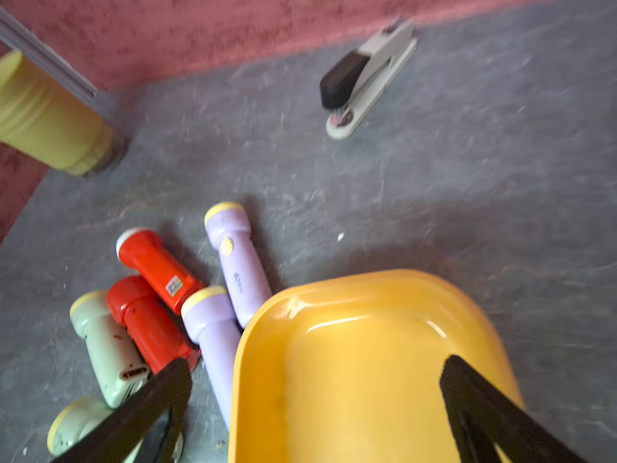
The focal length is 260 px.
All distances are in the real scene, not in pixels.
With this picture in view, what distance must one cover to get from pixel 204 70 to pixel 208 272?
0.377 meters

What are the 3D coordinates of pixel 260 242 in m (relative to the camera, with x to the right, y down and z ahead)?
(-0.054, 0.011, 0.296)

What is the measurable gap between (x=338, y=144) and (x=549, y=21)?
252 mm

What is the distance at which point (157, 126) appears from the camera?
0.465m

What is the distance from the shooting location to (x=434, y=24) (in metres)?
0.324

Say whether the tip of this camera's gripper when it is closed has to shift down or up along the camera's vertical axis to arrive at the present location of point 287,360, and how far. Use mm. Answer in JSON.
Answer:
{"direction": "down", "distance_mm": 45}

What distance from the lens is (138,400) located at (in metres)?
0.073

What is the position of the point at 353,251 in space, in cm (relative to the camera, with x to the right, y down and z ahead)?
(4.3, 1.8, 25.4)

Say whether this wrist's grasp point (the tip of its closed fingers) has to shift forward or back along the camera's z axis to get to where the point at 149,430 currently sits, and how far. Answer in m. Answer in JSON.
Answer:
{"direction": "back", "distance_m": 0.021}

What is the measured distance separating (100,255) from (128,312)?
0.169 m

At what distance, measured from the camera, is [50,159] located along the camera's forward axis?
1.330ft

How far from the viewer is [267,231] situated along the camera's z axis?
0.980 ft

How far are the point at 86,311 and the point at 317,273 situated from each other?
0.258 metres

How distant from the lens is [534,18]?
277mm

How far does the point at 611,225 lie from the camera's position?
19.1 centimetres

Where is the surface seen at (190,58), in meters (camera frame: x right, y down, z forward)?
(-0.230, -0.314, 0.502)

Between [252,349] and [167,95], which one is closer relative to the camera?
[252,349]

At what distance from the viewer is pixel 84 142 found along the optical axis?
0.412 meters

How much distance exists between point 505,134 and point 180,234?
1.250 ft

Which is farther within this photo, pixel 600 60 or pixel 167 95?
pixel 167 95

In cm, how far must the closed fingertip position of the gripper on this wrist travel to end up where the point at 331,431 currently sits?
12.0

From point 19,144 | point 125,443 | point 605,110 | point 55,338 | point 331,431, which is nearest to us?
point 125,443

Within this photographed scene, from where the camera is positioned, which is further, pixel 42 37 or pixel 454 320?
pixel 42 37

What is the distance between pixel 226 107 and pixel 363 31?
0.233m

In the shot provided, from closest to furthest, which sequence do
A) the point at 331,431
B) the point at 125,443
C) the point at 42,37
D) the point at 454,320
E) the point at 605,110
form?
the point at 125,443 < the point at 454,320 < the point at 331,431 < the point at 605,110 < the point at 42,37

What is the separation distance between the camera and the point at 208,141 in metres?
0.398

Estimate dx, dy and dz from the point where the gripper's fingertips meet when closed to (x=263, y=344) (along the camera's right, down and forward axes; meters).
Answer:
(-0.035, 0.028, 0.097)
